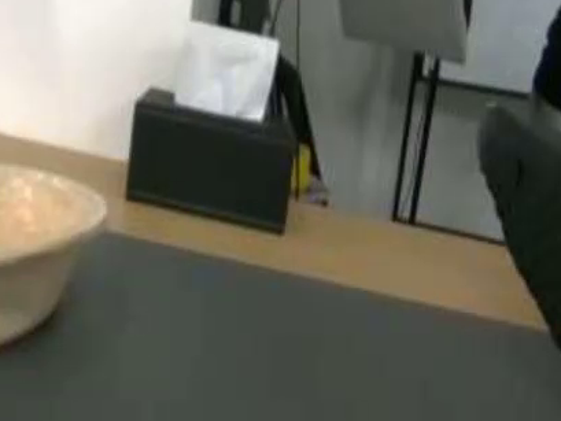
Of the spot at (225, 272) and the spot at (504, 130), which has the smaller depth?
The spot at (504, 130).
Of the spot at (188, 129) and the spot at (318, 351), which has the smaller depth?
The spot at (318, 351).
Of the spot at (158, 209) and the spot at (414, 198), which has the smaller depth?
The spot at (158, 209).
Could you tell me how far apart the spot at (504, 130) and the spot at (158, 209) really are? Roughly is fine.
28 inches.
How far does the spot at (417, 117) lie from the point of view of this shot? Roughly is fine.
120 inches.
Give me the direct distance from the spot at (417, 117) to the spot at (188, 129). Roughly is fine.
93 inches.
